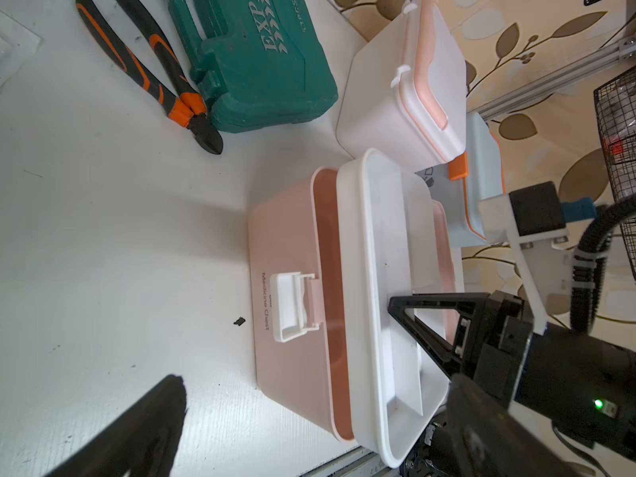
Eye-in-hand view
distant one of the point at (360, 360), the point at (272, 389):
The point at (272, 389)
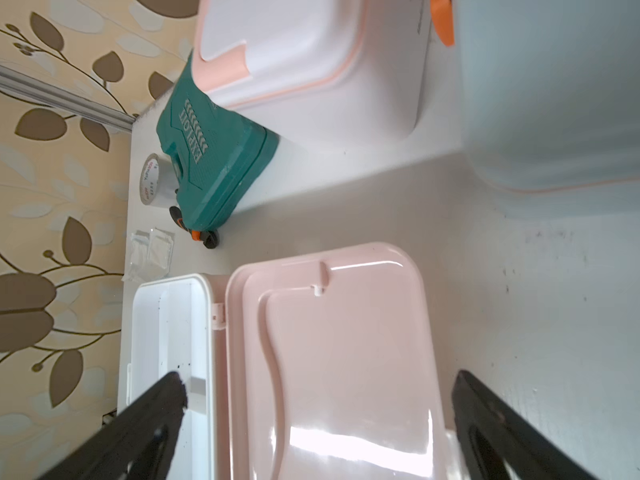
distant one of the point at (552, 19), the point at (623, 319):
The point at (623, 319)
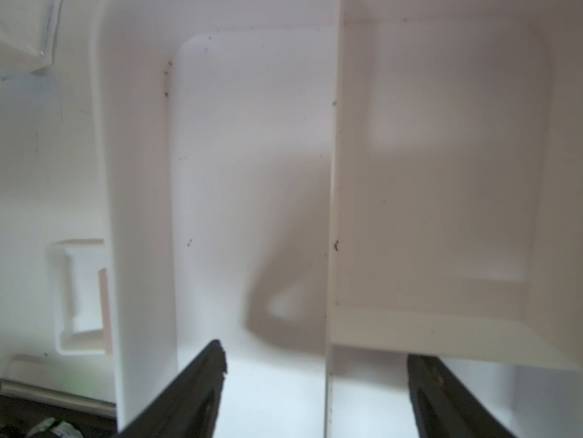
distant one of the point at (27, 158), the point at (218, 142):
The point at (27, 158)
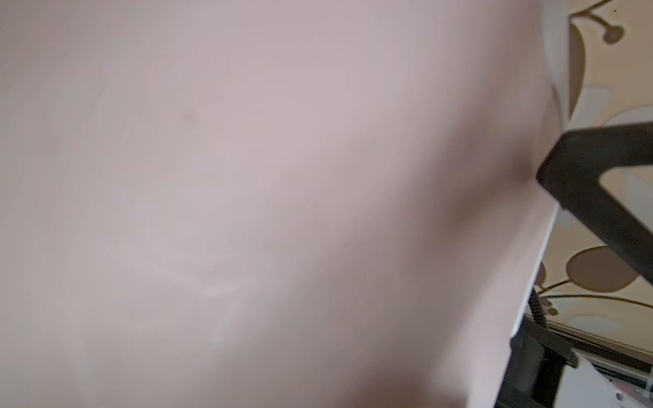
distant one of the point at (552, 304), the point at (651, 47):
The point at (552, 304)
